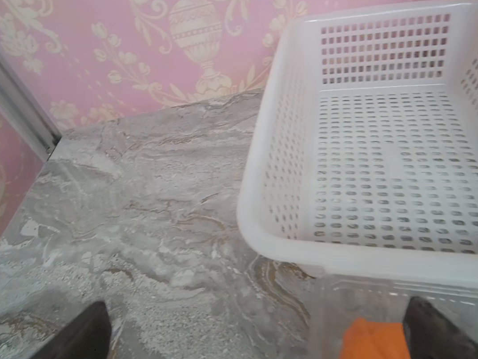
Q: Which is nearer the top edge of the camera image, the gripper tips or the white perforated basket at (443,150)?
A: the white perforated basket at (443,150)
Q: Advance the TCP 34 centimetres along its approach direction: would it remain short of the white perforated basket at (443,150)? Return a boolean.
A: false
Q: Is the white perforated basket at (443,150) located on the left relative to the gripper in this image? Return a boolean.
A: false
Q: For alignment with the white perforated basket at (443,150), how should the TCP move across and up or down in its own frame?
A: right 21.7 centimetres and down 7.7 centimetres
